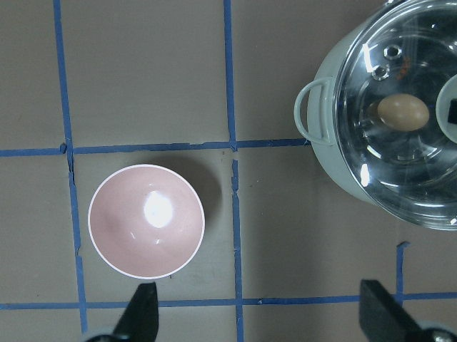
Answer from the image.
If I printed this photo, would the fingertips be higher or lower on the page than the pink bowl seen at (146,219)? Lower.
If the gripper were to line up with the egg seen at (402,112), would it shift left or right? Right.
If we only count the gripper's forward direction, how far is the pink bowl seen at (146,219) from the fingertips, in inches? 12.4 in.
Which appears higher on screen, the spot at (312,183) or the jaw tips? The spot at (312,183).
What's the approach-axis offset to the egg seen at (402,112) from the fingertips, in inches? 9.3 in.
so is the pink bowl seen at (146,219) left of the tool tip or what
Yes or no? Yes.
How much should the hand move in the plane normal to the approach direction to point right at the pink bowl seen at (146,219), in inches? Left by 5.3 in, then down by 1.8 in.
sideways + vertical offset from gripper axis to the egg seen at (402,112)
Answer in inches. Right by 7.2 in, then up by 4.0 in.
